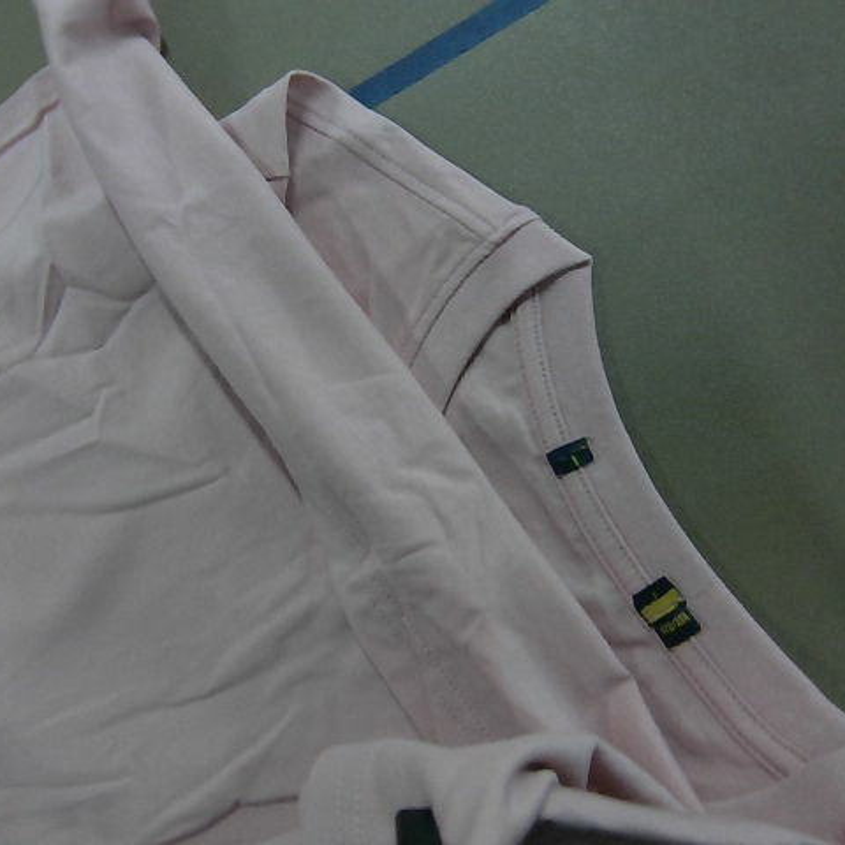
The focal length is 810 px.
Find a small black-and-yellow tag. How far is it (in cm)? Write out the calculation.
Position in the image: (661, 602)
Endpoints: (648, 586), (683, 639)
Size in the image = sqrt((683 - 648)^2 + (639 - 586)^2) = 64 px
True size ≈ 1.7 cm
Depth = focal length * true size / size in the image = 810 * 1.7 / 64 = 21.5 cm
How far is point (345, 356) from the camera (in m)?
0.254
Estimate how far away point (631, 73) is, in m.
0.246
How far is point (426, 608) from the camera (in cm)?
23.6
